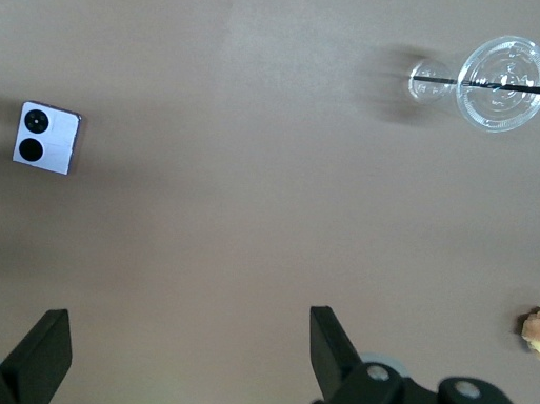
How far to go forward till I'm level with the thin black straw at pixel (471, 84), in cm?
26.6 cm
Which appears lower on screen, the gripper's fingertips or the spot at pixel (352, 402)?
the spot at pixel (352, 402)
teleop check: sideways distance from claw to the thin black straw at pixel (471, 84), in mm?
276 mm to the right
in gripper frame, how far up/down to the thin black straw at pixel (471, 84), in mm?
113 mm up
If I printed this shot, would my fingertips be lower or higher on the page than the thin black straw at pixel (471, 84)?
lower
